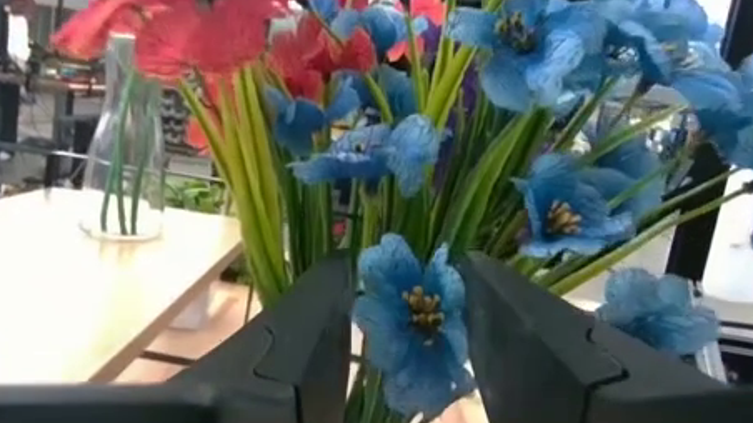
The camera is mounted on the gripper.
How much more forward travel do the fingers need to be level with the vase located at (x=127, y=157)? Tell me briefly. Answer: 271 millimetres or so.
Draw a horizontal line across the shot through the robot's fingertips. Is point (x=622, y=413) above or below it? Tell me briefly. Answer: In the shot, point (x=622, y=413) is below the robot's fingertips.
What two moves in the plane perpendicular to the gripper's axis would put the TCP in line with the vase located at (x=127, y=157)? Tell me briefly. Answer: The gripper should go 177 millimetres left and 61 millimetres down.
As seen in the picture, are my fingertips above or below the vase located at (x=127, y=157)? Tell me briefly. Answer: In the picture, the fingertips are below the vase located at (x=127, y=157).
